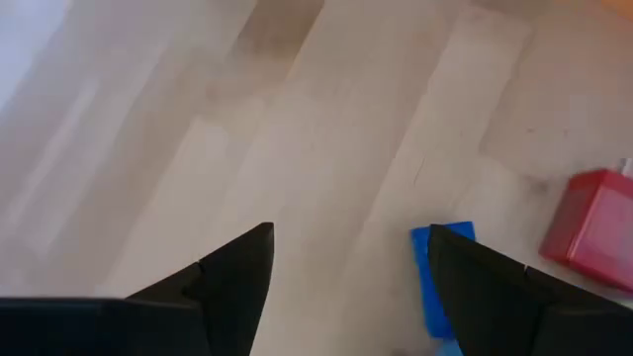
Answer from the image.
**If I want the fingers aimed exactly at the red block, how do I shift them without going forward? Roughly is fine.**
right: 13 cm, down: 3 cm

**Would the red block remain out ahead of the end effector after it moves 6.9 cm forward?**
no

